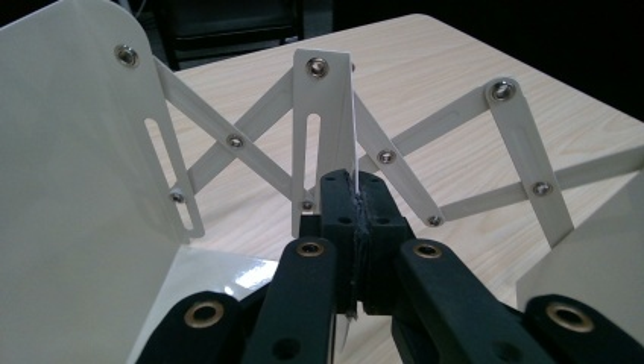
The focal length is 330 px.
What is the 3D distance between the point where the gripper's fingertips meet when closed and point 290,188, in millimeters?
76

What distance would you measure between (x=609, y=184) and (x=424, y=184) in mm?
186

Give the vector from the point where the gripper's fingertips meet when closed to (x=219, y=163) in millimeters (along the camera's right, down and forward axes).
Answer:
(-67, -18, 70)

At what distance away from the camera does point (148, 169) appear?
0.19 meters

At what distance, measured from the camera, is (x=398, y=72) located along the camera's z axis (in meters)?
0.44

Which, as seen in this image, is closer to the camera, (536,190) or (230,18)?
(536,190)

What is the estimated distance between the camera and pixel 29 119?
11.0cm

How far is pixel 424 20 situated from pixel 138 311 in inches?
22.92

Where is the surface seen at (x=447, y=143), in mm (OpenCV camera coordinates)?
(131, -41, 345)

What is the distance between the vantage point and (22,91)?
10.4 centimetres

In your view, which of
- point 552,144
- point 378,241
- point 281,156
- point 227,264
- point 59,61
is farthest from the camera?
point 552,144

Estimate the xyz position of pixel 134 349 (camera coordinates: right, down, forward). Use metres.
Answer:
(-0.110, 0.098, 0.191)

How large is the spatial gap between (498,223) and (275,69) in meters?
0.32

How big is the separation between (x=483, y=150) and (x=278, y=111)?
266 millimetres

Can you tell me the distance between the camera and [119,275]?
0.19m

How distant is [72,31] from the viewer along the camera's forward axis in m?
0.12

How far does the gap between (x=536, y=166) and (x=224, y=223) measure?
21.2 centimetres

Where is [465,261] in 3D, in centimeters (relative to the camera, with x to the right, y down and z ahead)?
(10.9, 6.1, 25.0)

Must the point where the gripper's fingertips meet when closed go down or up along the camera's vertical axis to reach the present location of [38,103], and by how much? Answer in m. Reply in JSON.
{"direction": "up", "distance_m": 0.034}

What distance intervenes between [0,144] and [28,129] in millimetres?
12

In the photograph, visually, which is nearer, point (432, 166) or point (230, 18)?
point (432, 166)

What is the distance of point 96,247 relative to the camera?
17.0 cm

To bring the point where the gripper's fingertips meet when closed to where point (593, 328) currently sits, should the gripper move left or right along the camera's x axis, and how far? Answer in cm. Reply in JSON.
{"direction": "right", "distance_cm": 3.4}

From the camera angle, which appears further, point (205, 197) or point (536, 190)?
point (205, 197)

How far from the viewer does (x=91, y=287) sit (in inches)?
6.59

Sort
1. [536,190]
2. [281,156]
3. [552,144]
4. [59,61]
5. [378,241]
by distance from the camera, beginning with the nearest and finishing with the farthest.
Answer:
[378,241]
[59,61]
[536,190]
[281,156]
[552,144]

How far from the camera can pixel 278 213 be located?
0.27m
